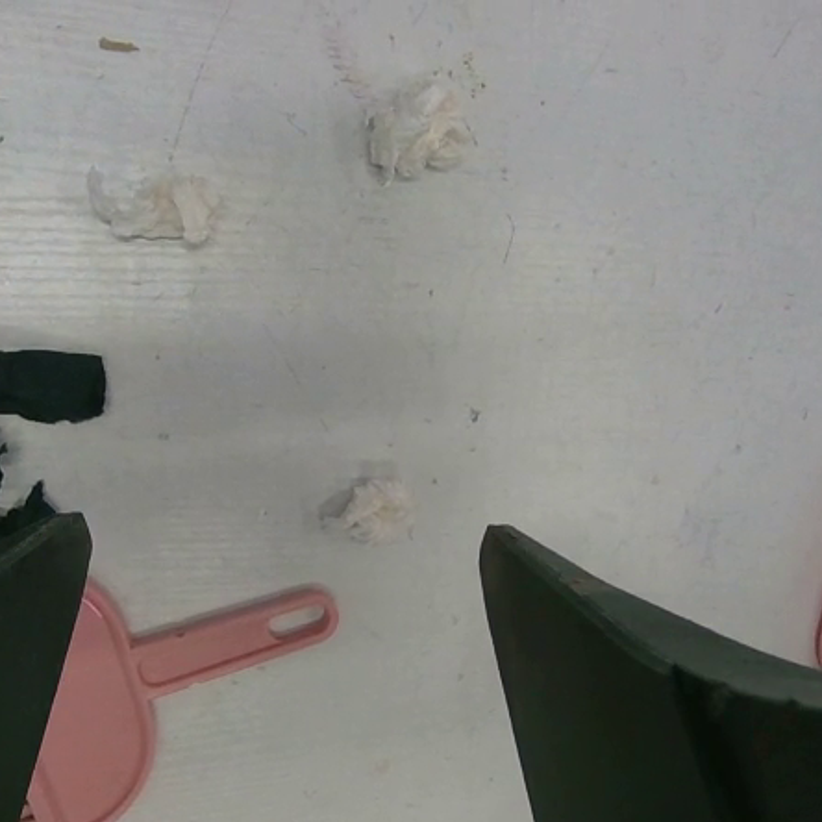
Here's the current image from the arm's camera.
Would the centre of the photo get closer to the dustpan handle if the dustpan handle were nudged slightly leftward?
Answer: no
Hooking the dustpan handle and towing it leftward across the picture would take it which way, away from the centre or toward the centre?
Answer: away from the centre
